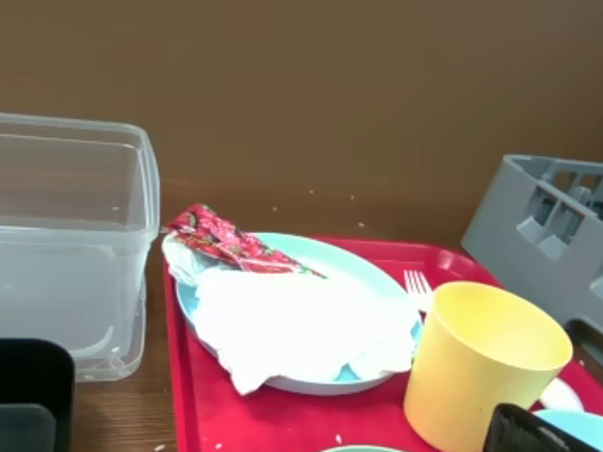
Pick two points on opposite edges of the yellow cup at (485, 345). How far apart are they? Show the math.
Physical size ≈ 10.1 cm
Edges: (416, 430), (524, 299)
Apparent size = √((524 − 416)² + (430 − 299)²) = 170 px
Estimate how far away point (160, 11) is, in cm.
54.6
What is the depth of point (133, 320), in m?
0.35
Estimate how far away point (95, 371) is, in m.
0.34
